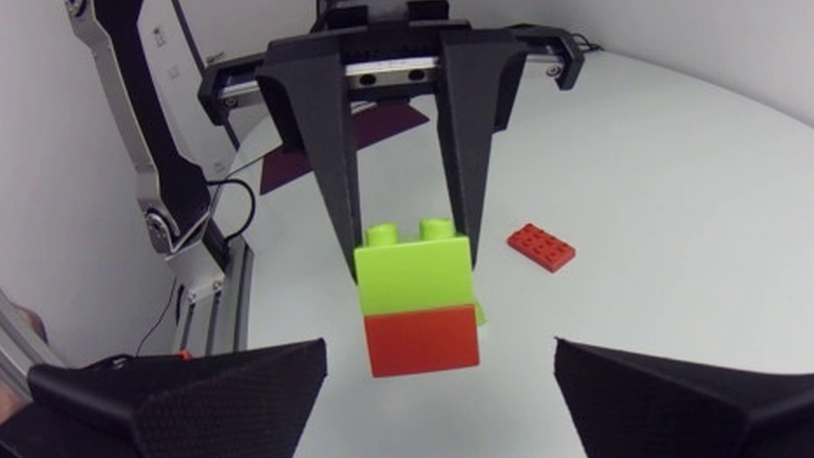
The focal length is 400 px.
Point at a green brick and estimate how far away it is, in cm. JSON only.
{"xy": [413, 273], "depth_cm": 10.7}
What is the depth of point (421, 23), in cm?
13.7
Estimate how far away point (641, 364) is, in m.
0.072
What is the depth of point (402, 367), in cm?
10.6
